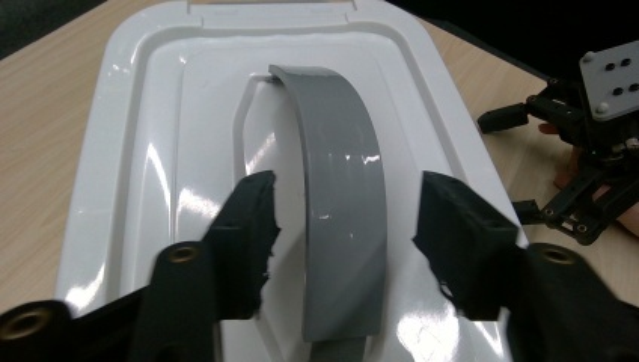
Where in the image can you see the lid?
(151,151)

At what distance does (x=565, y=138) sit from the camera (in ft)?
0.924

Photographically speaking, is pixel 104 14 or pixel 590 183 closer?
pixel 590 183

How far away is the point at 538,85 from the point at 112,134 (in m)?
0.421

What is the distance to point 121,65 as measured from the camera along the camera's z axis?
0.538 feet

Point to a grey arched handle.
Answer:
[342, 187]

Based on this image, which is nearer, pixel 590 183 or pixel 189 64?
pixel 189 64

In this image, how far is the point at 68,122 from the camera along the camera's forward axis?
0.286 metres

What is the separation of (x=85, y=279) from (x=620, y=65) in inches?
12.33

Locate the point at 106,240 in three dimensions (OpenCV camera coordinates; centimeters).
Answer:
(-8.4, 2.3, 12.8)

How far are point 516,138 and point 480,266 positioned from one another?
316 millimetres

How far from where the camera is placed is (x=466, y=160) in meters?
0.153

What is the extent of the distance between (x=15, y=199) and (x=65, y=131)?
67 mm

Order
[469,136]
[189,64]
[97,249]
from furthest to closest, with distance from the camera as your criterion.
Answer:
[189,64]
[469,136]
[97,249]

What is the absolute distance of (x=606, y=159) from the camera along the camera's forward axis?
0.231 meters

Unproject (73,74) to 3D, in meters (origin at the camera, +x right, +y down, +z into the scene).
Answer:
(-0.236, -0.102, 0.311)

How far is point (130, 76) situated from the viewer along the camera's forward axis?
0.163 metres

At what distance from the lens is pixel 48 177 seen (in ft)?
0.856

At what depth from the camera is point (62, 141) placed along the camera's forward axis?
0.277 meters
